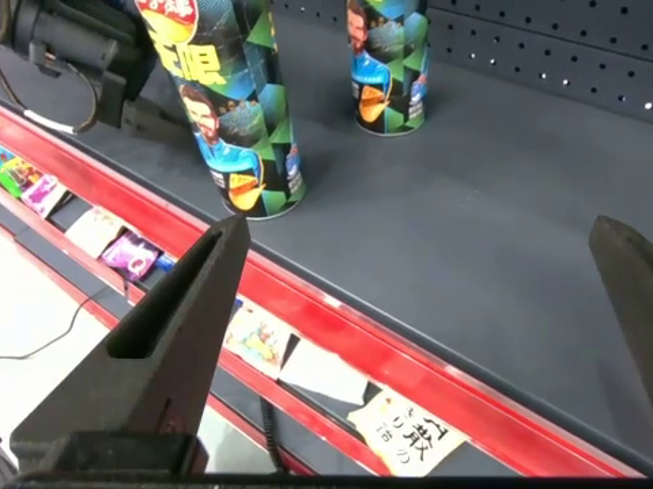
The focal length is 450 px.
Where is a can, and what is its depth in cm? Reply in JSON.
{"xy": [214, 38], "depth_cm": 22.7}
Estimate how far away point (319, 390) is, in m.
0.661
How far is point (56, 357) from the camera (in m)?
1.228
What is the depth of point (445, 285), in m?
0.293
